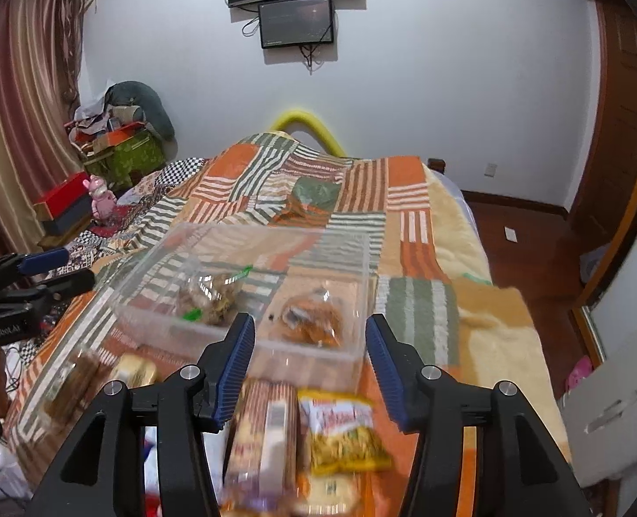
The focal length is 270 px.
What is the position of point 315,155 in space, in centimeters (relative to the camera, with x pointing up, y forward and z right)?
(34.7, 86.4, -0.7)

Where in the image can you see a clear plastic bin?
(273, 350)

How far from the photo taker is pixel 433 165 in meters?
0.91

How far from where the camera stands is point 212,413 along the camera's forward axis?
62 mm

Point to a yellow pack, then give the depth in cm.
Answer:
(344,433), 17.5 cm

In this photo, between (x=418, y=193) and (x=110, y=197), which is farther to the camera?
(x=110, y=197)

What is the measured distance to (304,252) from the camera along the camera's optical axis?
13.03 inches

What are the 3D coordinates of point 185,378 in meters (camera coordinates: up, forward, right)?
(-0.037, 0.069, -0.040)

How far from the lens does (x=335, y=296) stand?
325 mm

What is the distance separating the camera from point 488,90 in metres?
1.14

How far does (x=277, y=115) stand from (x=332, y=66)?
17.60 inches

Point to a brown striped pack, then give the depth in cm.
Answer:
(264, 433), 16.1 cm

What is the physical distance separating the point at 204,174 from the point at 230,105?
3.213 ft

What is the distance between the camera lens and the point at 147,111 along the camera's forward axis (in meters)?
1.29

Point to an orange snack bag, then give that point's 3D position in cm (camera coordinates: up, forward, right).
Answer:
(316, 315), at (-5.3, 24.8, -0.1)

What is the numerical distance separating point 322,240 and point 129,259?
0.33 m

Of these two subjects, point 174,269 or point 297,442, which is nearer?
point 297,442

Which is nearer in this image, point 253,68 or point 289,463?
point 289,463

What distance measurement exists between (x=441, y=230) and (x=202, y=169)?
70.8 centimetres

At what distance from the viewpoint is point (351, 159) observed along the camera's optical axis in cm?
85.3

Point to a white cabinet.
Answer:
[614, 402]

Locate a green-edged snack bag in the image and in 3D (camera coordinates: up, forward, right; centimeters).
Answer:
[210,298], at (-4.1, 26.0, -11.0)

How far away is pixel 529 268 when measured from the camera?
114.2 cm
